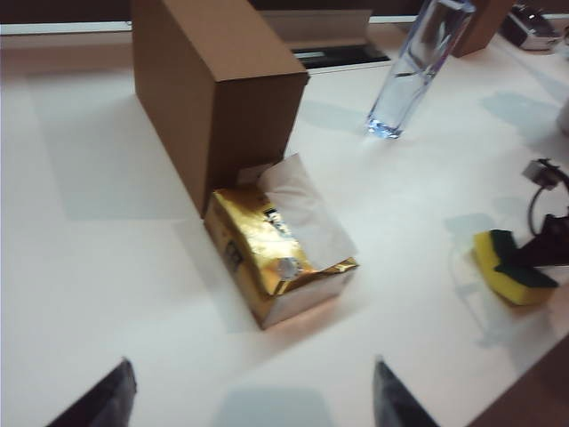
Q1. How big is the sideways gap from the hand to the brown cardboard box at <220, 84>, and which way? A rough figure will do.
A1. The lateral move that lines the hand up with the brown cardboard box at <220, 84> is 0.05 m left.

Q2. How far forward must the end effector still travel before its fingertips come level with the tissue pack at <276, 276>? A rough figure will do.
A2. Measured along the approach axis, the fingertips are short of the tissue pack at <276, 276> by 0.22 m.

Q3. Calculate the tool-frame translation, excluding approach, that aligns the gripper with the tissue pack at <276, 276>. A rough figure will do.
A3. In the gripper's frame, pointing the fingers straight at the tissue pack at <276, 276> calls for a shift of 0.01 m left and 0.14 m down.

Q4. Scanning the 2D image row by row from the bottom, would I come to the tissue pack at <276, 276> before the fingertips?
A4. No.

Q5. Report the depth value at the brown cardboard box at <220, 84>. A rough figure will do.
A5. Along the camera's viewing axis, the brown cardboard box at <220, 84> is 0.32 m out.

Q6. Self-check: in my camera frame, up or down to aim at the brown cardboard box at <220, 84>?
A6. For pointing at the brown cardboard box at <220, 84>, the required shift in the wrist image is up.

